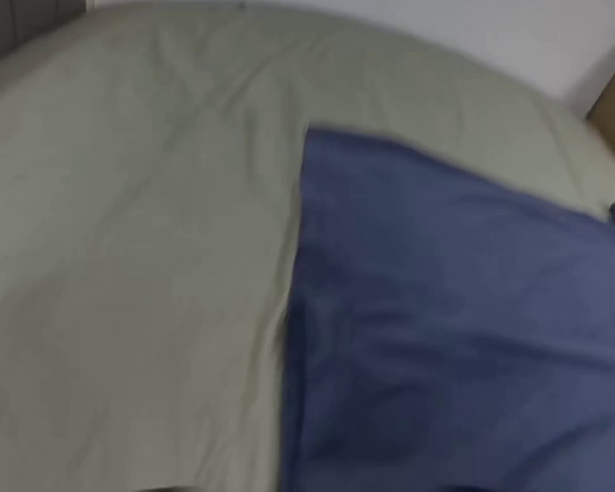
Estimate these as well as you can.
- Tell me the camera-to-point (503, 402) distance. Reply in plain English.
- Somewhere near 19.4 cm.
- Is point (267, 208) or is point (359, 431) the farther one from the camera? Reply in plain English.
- Point (267, 208) sits farther back.
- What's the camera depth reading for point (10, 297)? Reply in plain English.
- It's roughly 18.0 cm from the lens.
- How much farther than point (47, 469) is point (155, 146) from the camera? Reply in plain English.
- Depth difference is 17.3 cm.
